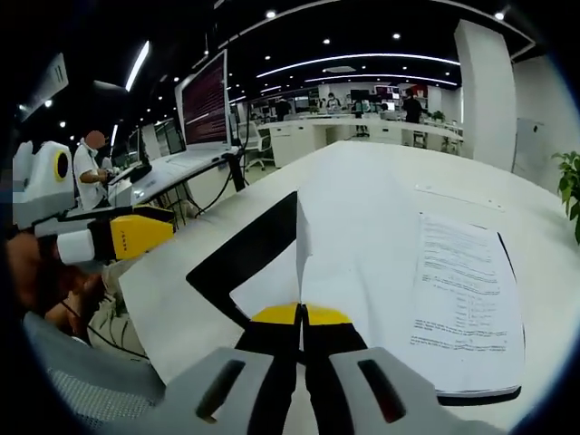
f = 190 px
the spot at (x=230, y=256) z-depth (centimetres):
29
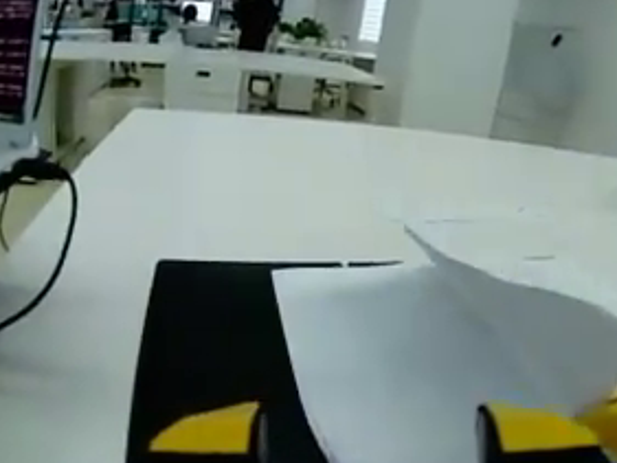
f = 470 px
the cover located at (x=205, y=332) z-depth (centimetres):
34
